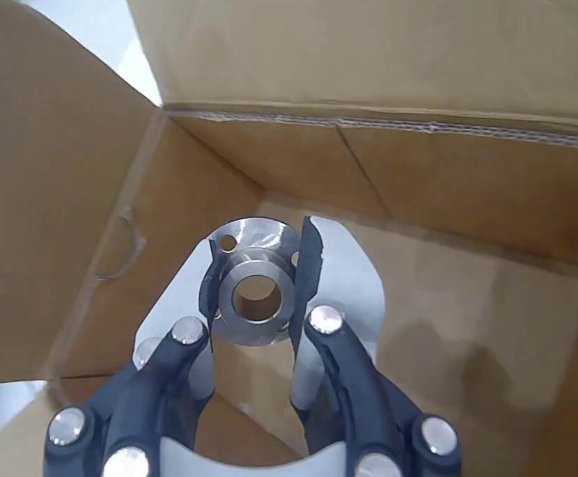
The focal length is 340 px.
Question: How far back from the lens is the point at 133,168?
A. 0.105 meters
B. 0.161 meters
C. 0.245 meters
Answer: C.

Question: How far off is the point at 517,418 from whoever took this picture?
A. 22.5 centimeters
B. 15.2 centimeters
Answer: A.

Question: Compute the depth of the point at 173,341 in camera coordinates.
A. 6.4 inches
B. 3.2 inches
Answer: B.

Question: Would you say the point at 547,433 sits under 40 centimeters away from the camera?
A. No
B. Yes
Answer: B.

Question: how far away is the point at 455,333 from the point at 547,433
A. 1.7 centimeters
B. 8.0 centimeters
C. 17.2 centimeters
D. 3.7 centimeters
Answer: B.

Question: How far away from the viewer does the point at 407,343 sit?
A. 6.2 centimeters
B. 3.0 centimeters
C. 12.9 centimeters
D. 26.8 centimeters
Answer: D.

